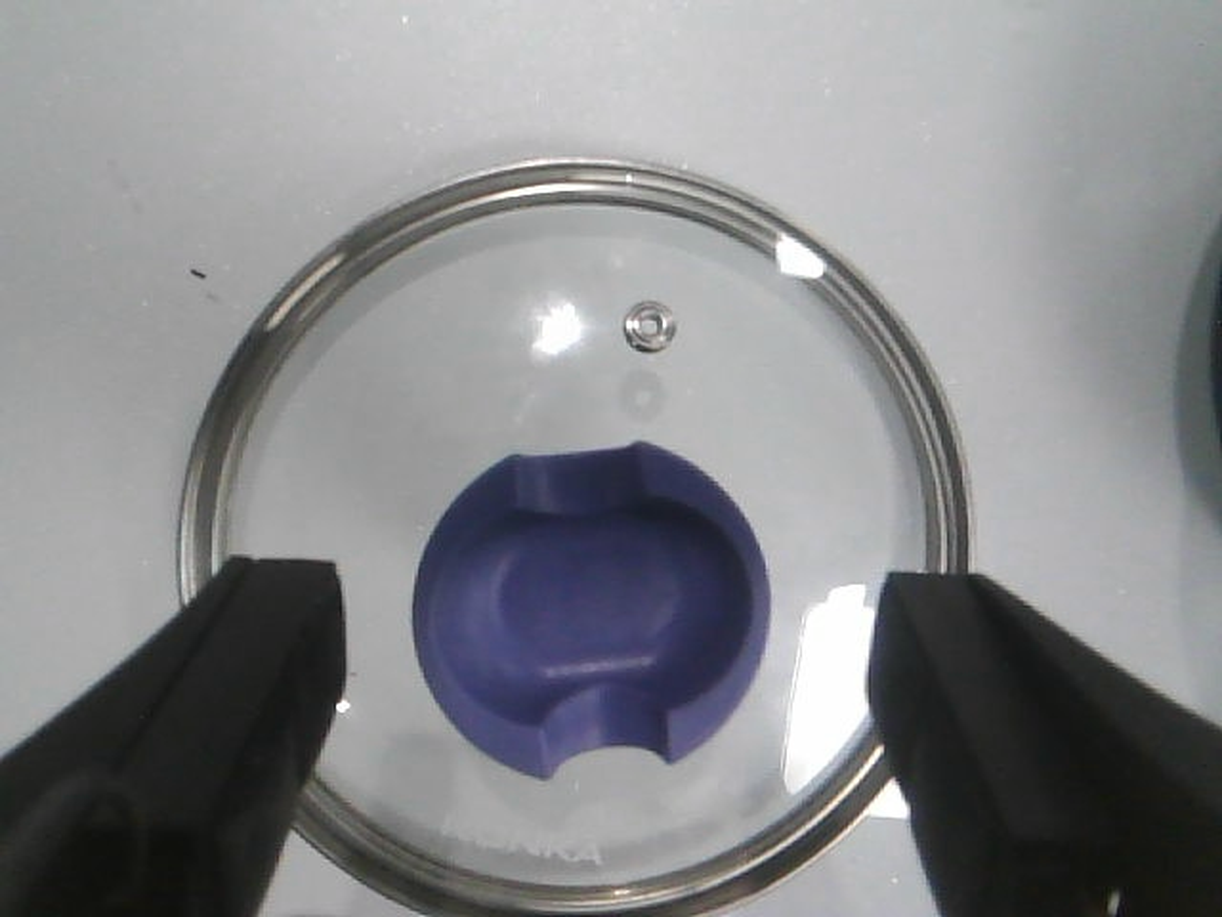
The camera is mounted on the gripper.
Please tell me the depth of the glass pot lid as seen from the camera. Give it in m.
0.161 meters.
